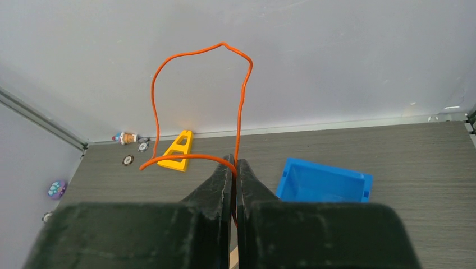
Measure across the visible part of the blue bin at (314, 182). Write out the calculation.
Physical size ~ 15.0 cm
Edge pixels: (281, 178), (369, 195)
Size in pixels = sqrt((369 - 281)**2 + (195 - 178)**2) = 90 px
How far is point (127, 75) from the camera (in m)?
0.580
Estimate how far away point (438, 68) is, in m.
0.463
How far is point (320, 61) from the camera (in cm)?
48.2
